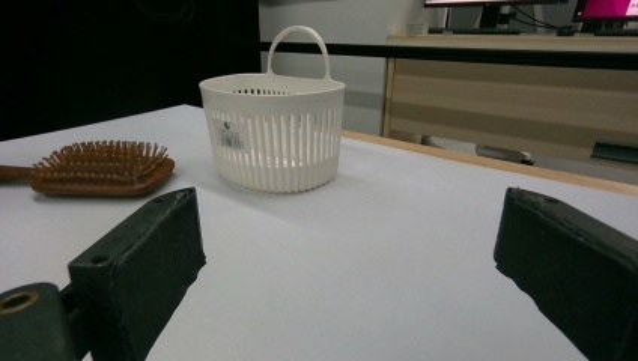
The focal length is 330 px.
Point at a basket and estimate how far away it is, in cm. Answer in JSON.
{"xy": [273, 128], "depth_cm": 30.0}
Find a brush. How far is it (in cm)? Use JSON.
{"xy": [101, 170], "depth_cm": 32.5}
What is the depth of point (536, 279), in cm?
7.8
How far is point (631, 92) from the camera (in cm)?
105.9
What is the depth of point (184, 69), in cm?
153.9
